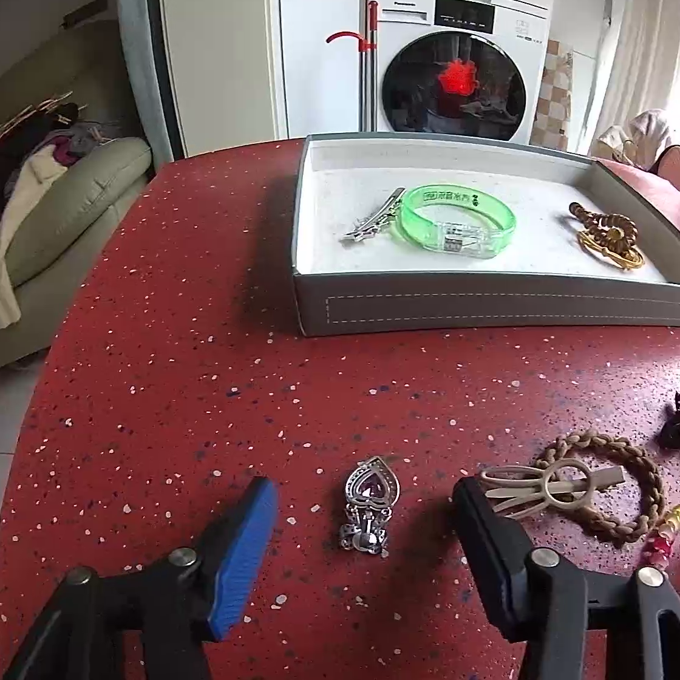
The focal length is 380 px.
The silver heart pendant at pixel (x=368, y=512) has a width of 1.6 centimetres.
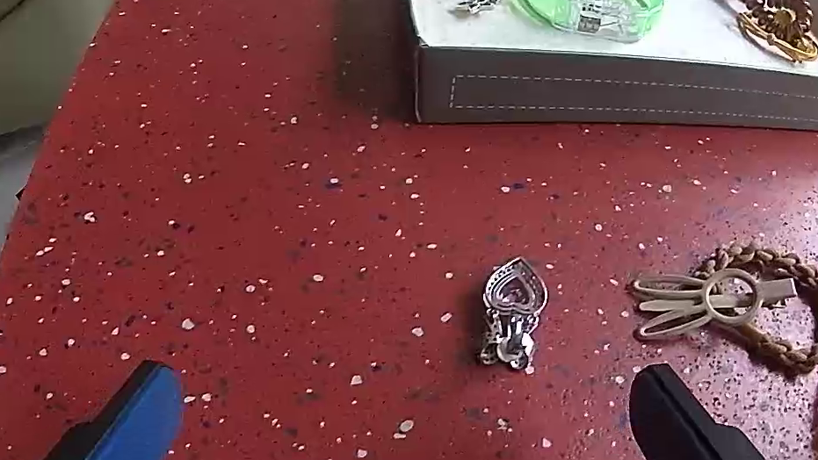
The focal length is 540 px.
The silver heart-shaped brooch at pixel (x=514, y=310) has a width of 1.7 centimetres.
